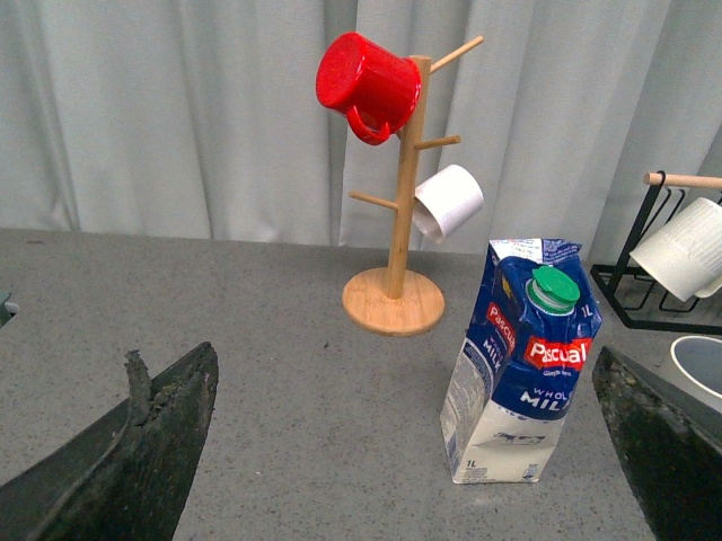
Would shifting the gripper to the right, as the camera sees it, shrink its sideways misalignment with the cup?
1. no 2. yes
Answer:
2.
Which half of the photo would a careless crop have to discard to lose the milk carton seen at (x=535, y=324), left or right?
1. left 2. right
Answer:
2.
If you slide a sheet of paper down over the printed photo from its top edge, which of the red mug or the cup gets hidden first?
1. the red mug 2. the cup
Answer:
1.
